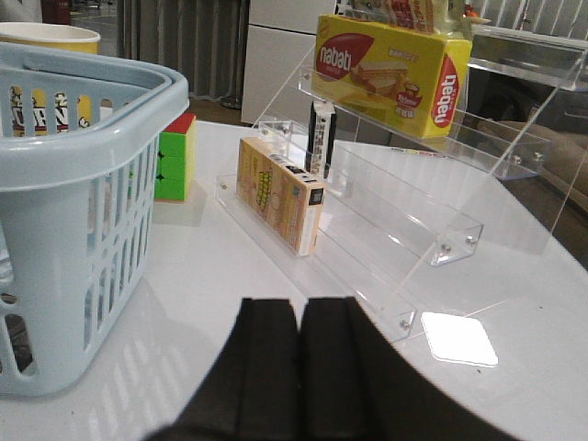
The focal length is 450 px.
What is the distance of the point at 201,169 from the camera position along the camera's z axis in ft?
2.21

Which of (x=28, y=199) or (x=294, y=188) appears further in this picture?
(x=294, y=188)

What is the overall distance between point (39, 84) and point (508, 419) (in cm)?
44.8

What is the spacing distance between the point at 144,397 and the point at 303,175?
25.6 centimetres

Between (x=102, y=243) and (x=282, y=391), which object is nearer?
(x=282, y=391)

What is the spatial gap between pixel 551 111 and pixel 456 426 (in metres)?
0.36

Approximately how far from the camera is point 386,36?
449 mm

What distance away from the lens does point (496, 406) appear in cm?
33.8

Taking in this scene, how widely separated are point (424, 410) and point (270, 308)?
0.146ft

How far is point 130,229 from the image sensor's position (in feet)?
1.10

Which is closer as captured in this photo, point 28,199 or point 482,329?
point 28,199

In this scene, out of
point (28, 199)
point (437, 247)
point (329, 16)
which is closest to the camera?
point (28, 199)

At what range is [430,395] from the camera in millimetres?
75

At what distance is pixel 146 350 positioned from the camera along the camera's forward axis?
0.34m

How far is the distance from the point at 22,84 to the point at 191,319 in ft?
0.79

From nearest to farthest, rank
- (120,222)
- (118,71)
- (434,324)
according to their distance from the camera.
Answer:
(120,222)
(118,71)
(434,324)

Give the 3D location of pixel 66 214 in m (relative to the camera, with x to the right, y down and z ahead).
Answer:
(-0.111, 0.002, 0.225)

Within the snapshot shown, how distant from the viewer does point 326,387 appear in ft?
0.27

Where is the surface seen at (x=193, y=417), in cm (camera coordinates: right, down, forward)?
(-1.5, 3.2, 7.1)

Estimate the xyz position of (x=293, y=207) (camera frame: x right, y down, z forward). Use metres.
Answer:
(0.002, -0.003, 0.469)

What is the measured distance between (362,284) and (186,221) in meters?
0.21

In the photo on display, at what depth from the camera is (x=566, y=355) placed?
40.1cm

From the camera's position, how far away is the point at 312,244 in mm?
483
